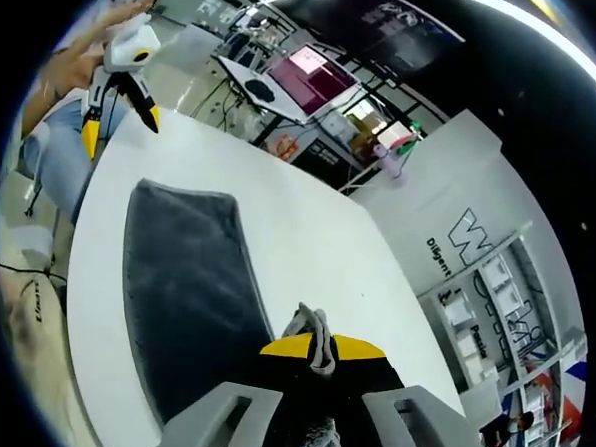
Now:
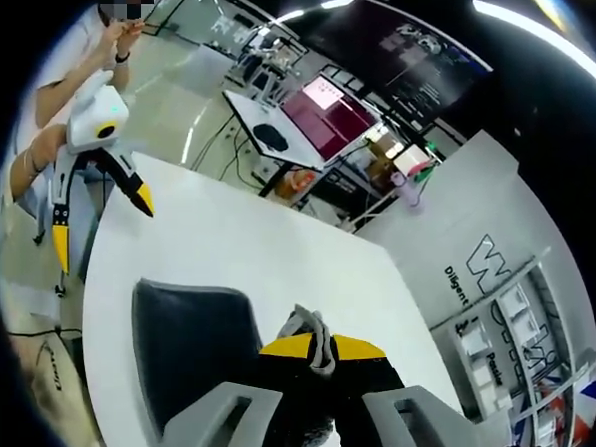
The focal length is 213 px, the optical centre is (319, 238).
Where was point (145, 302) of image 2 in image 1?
[143, 200]
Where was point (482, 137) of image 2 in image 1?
[466, 116]
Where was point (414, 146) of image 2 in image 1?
[397, 123]
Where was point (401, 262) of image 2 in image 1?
[383, 233]
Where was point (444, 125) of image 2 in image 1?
[427, 103]
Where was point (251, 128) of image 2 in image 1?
[242, 83]
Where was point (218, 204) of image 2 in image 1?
[211, 142]
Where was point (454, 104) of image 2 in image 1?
[426, 67]
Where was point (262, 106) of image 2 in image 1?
[251, 71]
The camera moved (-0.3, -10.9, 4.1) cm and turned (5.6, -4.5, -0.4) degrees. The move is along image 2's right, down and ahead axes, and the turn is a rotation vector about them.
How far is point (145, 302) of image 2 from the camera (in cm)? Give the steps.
Match in image 1: (143, 200)
Lens distortion: too large to triangulate
Estimated depth ≈ 17.5 cm
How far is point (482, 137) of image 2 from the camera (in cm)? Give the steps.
Match in image 1: (466, 116)
Lens distortion: too large to triangulate
Estimated depth ≈ 194.4 cm
